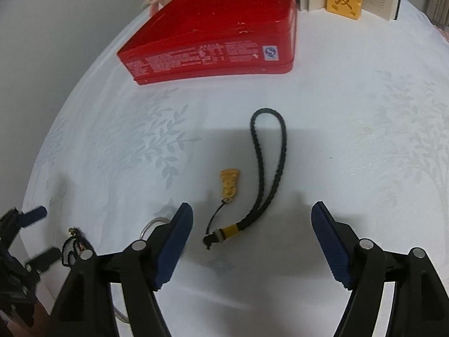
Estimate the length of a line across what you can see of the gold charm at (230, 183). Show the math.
True size ≈ 2.7 cm
Endpoints: (230, 168), (230, 200)
Size in the image = 200 - 168 = 32 px
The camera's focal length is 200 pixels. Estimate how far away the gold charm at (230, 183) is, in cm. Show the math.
Depth = focal length * true size / size in the image = 200 * 2.7 / 32 = 16.9 cm
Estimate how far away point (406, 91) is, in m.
0.17
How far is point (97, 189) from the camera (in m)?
0.19
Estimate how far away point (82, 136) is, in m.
0.25
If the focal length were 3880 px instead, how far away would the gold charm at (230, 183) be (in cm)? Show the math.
Depth = focal length * true size / size in the image = 3880 * 2.7 / 32 = 327.4 cm
